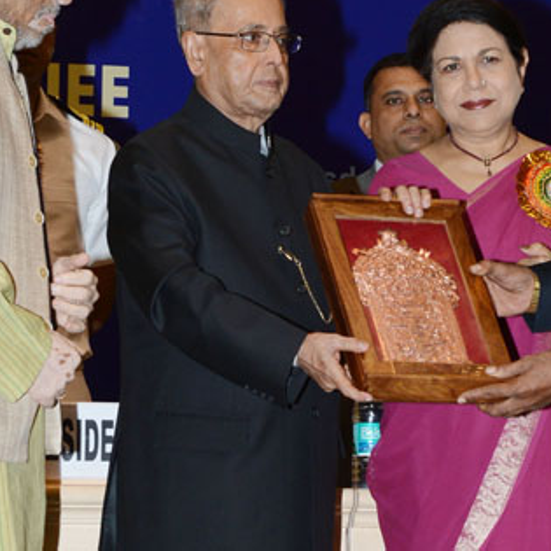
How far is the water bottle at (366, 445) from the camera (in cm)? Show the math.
Opposite edges: (367, 402), (362, 487)
True span: about 23.1 cm
Apparent span = sqrt((367 - 362)^2 + (487 - 402)^2) = 85 px
Focal length: about 1430 px
Depth = focal length * true span / apparent span = 1430 * 23.1 / 85 = 388.6 cm
